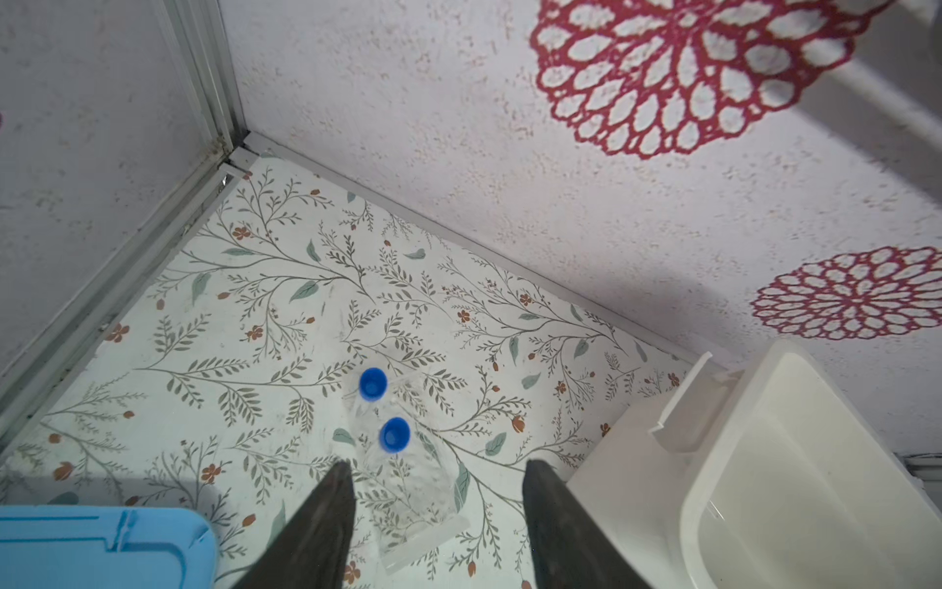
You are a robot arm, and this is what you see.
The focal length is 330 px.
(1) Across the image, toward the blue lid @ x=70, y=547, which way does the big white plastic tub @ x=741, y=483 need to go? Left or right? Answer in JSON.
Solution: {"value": "left"}
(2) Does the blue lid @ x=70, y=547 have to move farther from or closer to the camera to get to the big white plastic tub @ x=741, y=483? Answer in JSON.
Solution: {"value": "farther"}
